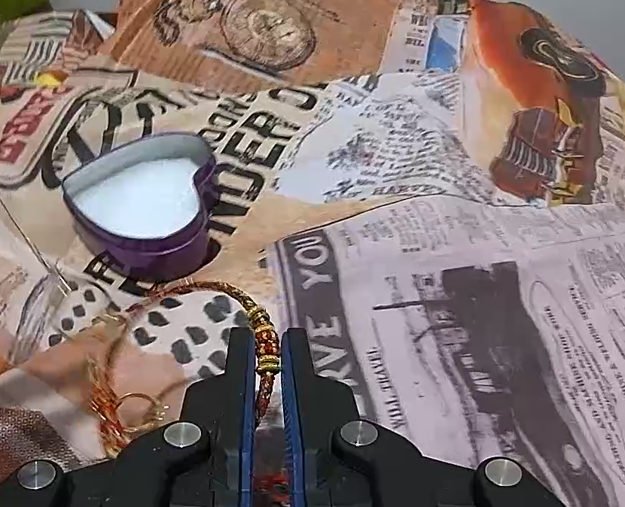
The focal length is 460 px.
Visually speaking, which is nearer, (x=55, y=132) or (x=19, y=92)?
(x=55, y=132)

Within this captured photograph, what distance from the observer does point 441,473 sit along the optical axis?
76 millimetres

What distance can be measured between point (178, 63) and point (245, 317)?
0.43 metres

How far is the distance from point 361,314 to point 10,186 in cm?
26.3

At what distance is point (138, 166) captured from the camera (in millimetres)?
293

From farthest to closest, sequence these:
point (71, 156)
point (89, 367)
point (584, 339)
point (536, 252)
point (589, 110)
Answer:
point (589, 110)
point (71, 156)
point (536, 252)
point (584, 339)
point (89, 367)

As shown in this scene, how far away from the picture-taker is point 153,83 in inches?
20.16

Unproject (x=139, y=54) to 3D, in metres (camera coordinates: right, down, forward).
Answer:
(-0.214, -0.251, 0.519)

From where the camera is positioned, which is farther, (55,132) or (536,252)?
(55,132)

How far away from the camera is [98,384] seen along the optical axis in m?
0.17

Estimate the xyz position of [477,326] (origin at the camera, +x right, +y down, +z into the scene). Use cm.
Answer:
(8.6, 3.8, 22.9)

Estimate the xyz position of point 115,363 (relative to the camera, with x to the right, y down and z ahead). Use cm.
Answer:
(-8.2, 4.8, 18.0)

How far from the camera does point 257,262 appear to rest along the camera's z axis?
0.759ft

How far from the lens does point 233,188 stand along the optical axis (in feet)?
1.03

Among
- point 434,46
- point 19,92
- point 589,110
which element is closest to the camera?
point 19,92

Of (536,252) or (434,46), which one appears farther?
(434,46)

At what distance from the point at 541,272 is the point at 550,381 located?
75 millimetres

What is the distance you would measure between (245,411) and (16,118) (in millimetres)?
360

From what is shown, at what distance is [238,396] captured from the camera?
93 mm

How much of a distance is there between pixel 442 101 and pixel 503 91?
0.16m

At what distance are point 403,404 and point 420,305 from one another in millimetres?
60

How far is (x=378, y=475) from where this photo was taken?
72mm

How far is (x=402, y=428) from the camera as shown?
0.18 meters
